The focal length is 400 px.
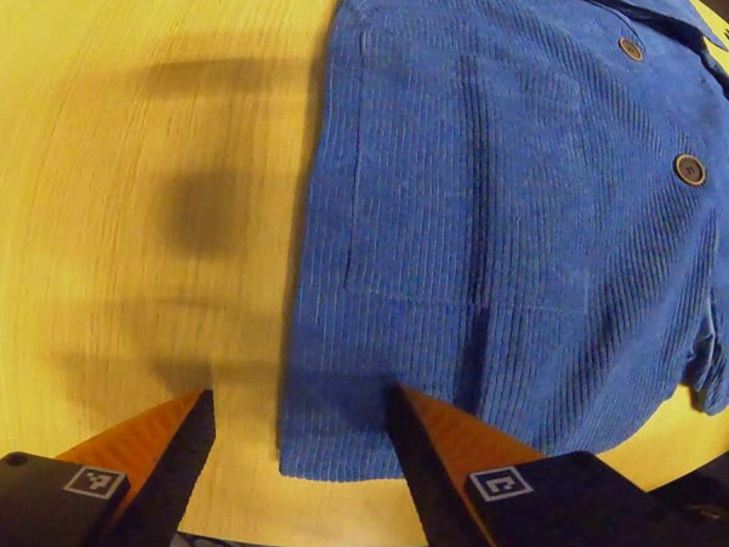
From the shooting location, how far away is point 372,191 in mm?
166

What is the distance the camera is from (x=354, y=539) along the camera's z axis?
16.4cm

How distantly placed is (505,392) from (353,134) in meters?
0.149

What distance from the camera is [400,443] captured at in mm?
138

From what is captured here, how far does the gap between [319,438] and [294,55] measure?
0.216 meters

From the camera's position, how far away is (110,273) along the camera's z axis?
157 mm

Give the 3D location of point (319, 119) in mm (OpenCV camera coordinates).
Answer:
(-19, -83, 171)

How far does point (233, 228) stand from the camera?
16.4 centimetres

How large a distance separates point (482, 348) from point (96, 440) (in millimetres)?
152

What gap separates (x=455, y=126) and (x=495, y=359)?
122 mm

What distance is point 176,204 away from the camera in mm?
162

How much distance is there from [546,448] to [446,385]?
70 millimetres

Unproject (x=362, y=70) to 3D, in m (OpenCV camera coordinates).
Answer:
(0.003, -0.116, 0.173)

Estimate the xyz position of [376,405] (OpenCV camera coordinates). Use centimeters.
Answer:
(0.7, 6.5, 15.9)

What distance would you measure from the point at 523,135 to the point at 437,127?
4.7 centimetres

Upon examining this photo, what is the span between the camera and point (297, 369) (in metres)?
0.159

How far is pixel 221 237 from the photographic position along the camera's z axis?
0.163 meters

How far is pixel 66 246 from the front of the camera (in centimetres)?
15.5
